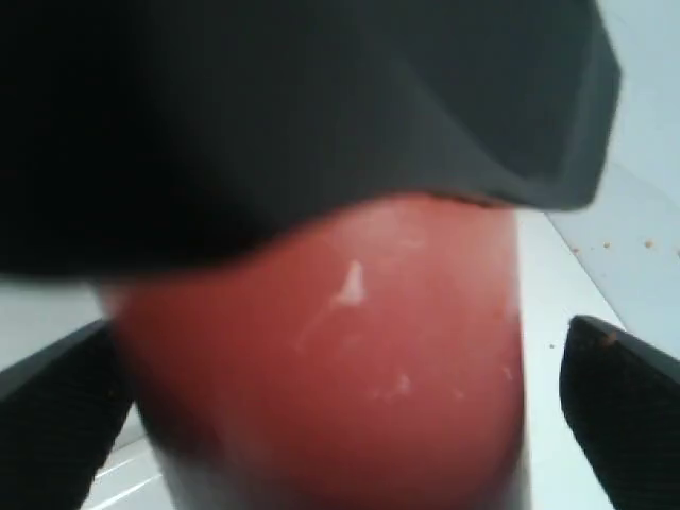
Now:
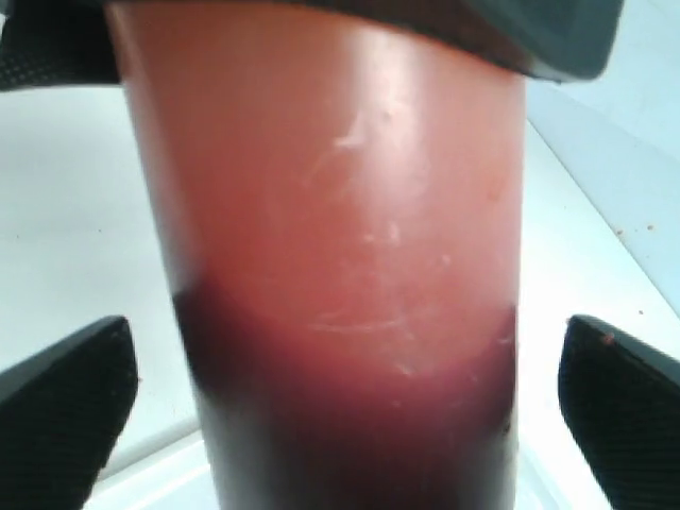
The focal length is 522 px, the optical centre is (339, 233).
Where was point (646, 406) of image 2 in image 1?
on the gripper
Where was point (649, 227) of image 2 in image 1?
[606, 245]
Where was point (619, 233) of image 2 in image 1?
[576, 251]
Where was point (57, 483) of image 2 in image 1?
on the gripper
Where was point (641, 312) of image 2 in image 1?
hidden
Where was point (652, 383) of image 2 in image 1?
on the gripper
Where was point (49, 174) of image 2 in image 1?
out of view
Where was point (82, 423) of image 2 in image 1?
on the gripper
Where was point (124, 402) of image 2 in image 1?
on the gripper
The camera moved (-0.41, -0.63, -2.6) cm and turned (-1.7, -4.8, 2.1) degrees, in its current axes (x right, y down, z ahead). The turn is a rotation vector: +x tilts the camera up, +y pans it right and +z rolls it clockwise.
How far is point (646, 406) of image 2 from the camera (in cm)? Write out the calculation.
Same point in image 1: it moves with the camera, so can't triangulate
Depth by eye ≈ 7.8 cm
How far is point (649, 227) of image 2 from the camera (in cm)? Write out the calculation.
Same point in image 1: (606, 245)
Lens distortion: small
With the camera's turn undone = (606, 245) rotated by (1.7, 4.8, -2.1) degrees = (664, 219)
Parallax in x = 664 − 649 = 15 px
Pixels from centre = 664 − 339 = 325 px
Depth = (focal length × move right − pixels from centre × move ahead) ÷ parallax = (522 × (-0.41) − 325 × (-2.6)) ÷ 15 = (-214.02 − (-845)) ÷ 15 = 630.98 ÷ 15 = 42.1 cm
